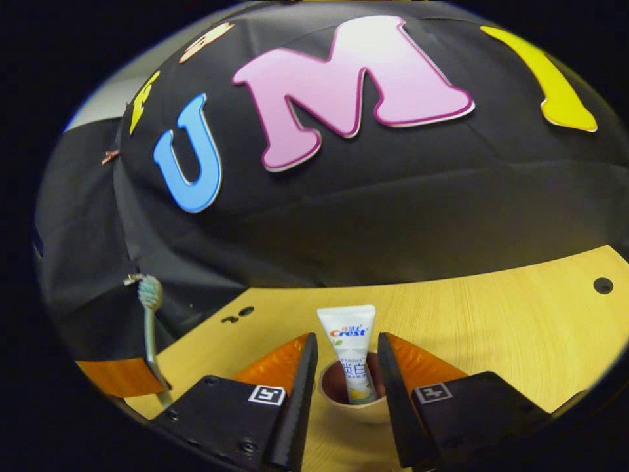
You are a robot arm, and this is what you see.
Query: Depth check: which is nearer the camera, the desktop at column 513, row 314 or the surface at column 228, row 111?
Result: The desktop at column 513, row 314.
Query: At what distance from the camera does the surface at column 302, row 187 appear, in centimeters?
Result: 37.1cm.
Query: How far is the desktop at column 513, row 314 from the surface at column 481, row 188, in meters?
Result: 0.229m.
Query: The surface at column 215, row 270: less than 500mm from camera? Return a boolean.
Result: False
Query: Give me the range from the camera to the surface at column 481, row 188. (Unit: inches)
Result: 9.4in.
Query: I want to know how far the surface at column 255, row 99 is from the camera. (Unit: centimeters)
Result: 31.0cm.
